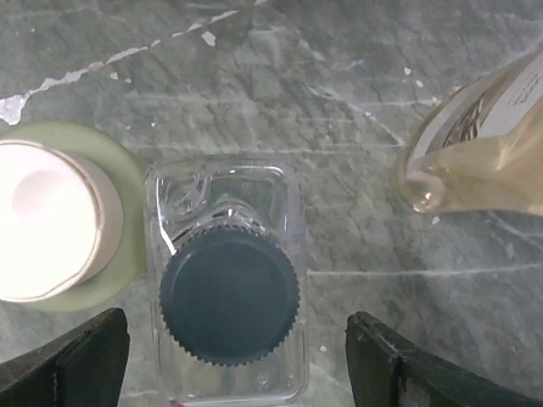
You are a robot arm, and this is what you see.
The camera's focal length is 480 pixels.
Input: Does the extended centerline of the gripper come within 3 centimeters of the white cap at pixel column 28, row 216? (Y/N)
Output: N
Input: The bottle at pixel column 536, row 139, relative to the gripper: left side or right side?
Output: right
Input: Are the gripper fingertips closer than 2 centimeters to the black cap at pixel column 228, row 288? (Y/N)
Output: N
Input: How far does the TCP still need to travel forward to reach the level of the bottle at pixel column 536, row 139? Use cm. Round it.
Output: 5
